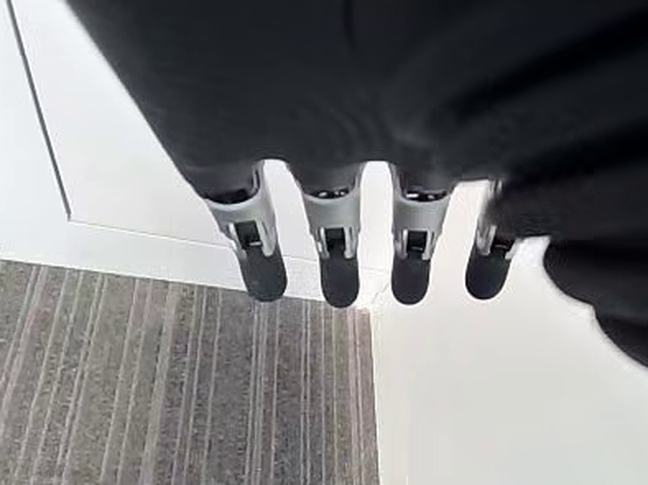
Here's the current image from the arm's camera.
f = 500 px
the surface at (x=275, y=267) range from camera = 15 centimetres
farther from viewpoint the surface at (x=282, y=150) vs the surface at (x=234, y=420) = the surface at (x=234, y=420)
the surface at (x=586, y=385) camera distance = 28 centimetres
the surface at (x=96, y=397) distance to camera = 55 centimetres
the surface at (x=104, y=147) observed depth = 52 centimetres
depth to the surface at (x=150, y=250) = 63 centimetres
